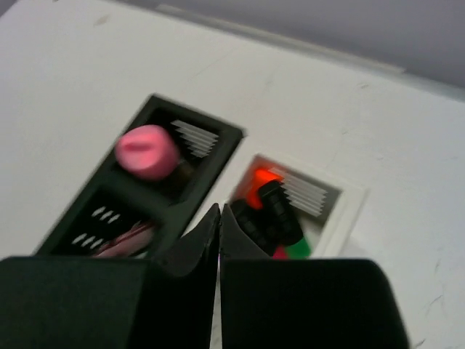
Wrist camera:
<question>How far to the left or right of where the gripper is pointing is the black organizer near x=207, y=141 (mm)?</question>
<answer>About 20 mm to the left.</answer>
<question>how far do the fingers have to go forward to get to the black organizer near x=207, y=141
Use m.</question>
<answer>Still 0.127 m.</answer>
